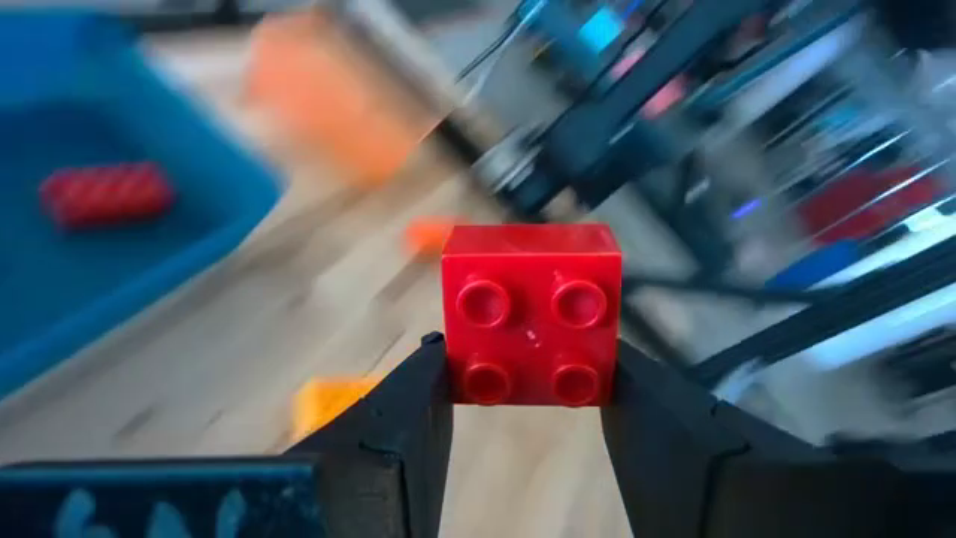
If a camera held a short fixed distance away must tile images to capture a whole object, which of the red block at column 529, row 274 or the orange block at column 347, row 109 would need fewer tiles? the red block
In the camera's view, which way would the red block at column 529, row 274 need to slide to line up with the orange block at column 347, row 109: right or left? left
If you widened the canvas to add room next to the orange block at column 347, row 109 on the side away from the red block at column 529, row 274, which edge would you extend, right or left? left
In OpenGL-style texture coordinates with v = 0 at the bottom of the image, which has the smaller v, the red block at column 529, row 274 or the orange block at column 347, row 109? the red block
